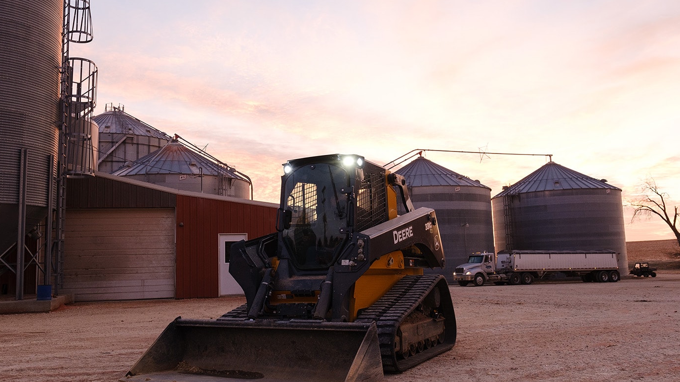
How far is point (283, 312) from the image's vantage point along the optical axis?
7.69m

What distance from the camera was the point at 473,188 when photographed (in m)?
40.9

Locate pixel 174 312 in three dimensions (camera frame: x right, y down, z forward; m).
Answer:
(-5.25, 3.85, 17.01)

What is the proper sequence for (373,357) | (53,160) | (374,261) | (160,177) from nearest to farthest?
(373,357), (374,261), (53,160), (160,177)

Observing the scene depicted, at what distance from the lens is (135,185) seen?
2210 cm

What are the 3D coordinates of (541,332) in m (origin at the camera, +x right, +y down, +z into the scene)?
(4.26, 3.00, 11.65)

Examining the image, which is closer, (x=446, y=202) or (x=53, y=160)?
(x=53, y=160)

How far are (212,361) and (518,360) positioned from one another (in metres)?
4.62

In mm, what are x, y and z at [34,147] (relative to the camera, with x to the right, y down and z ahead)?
(-10025, -1417, 17551)

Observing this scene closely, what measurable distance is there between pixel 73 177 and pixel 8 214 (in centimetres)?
389

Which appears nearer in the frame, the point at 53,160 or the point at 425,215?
the point at 425,215

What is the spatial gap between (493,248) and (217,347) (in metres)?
36.4

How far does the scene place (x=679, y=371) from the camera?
749 cm

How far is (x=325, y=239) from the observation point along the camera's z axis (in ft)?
26.5

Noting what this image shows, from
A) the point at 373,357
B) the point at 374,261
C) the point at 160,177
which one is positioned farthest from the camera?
the point at 160,177

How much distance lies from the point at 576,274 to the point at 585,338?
30075 mm

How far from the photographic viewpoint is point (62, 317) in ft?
51.5

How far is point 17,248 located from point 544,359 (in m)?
17.3

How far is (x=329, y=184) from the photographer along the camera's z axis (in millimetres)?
8276

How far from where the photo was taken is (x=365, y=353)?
6.18 m

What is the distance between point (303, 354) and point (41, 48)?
54.1 feet

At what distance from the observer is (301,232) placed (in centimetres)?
826

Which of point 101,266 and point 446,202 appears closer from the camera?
point 101,266
